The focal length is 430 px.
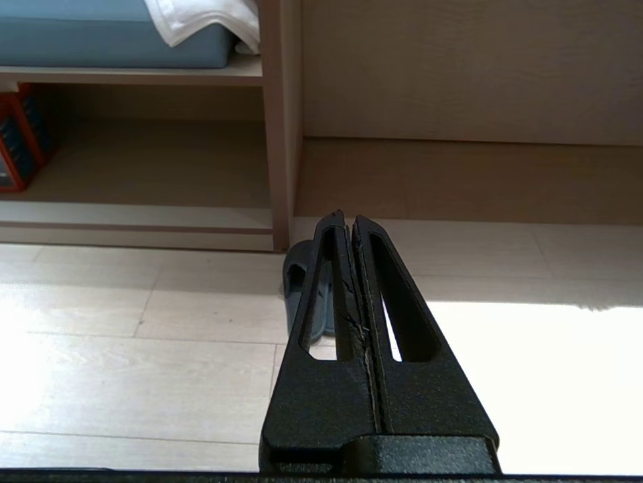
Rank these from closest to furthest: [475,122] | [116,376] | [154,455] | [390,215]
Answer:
[154,455] → [116,376] → [390,215] → [475,122]

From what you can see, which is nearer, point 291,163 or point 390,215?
point 291,163

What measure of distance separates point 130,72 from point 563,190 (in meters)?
1.131

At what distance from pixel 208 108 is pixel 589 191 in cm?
113.5

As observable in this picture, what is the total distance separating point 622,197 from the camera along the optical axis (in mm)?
1203

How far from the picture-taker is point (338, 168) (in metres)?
1.278

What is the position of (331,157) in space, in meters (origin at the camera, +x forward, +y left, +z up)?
(1.322, -0.029, 0.257)

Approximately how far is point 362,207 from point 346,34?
0.485 metres

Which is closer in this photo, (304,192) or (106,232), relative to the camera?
(106,232)

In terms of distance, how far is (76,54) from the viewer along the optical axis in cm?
75.8

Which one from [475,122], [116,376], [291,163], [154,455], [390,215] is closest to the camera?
[154,455]

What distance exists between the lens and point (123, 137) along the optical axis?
48.94 inches

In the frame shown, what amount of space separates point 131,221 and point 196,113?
0.470 m

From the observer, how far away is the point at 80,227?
3.276 feet

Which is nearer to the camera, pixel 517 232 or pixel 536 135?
pixel 517 232

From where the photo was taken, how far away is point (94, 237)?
1.023m

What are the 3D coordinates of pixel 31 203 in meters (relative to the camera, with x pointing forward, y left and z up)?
(1.040, 0.712, 0.093)

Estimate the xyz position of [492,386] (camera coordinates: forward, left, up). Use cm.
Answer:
(79.9, -31.5, -26.8)

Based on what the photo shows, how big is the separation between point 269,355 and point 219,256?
0.300 metres

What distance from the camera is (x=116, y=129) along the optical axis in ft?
4.189

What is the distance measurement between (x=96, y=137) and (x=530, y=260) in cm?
122.4

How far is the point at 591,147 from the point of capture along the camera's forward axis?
1387mm

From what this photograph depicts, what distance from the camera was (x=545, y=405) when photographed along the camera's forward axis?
0.774 m
